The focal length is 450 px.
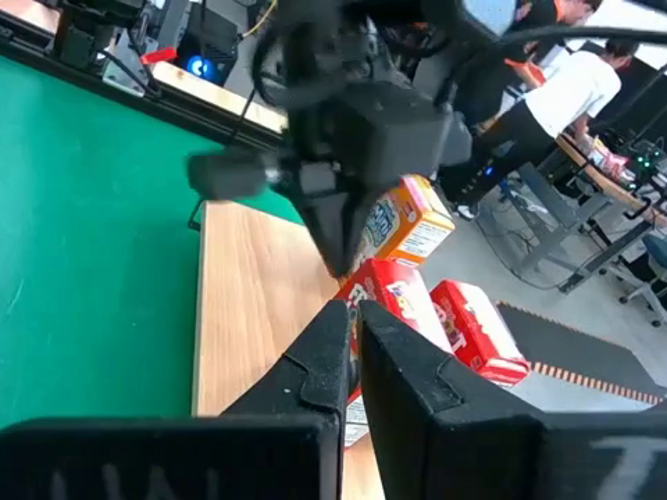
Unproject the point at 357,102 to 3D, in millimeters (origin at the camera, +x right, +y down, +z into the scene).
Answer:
(12, -76, 232)

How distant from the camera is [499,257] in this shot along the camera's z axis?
3289 millimetres

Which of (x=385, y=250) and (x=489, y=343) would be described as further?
(x=385, y=250)

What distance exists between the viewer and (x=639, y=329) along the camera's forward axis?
3.767 m

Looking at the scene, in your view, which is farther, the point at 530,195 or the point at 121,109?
the point at 530,195

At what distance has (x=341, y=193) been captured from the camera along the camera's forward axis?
0.910 ft

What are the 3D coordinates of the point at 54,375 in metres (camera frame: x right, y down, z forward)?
(-0.184, 0.083, 0.291)

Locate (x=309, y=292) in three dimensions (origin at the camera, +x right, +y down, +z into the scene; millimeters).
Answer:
(-23, 40, 427)

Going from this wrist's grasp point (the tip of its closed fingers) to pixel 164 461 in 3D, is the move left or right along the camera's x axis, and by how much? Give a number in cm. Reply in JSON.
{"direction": "left", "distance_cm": 2.0}

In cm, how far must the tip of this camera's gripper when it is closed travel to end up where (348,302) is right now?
19.2

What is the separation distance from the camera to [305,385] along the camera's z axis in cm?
6.5

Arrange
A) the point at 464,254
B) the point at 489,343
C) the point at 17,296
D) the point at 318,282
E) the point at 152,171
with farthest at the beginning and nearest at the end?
the point at 464,254
the point at 152,171
the point at 318,282
the point at 17,296
the point at 489,343

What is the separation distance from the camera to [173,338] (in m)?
0.360

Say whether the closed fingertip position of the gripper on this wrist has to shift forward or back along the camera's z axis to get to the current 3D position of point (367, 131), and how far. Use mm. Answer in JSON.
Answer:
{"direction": "forward", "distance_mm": 110}

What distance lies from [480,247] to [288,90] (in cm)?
317.8

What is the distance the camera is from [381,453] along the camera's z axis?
0.084 m

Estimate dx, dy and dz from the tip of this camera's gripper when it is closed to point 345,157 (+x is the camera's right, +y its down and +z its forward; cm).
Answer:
(-0.1, -6.7, 13.1)

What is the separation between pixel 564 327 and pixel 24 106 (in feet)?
10.659

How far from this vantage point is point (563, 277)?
11.617 feet

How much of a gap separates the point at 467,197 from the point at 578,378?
148.6cm

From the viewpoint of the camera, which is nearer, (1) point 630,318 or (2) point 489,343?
(2) point 489,343

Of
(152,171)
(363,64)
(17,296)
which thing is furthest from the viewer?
(152,171)

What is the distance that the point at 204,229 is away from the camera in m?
0.412

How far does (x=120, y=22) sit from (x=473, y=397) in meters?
0.597

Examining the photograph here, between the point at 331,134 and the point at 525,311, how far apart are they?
9.551ft

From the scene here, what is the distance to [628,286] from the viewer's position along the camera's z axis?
4.133 metres

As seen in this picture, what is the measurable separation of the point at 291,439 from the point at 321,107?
0.768ft
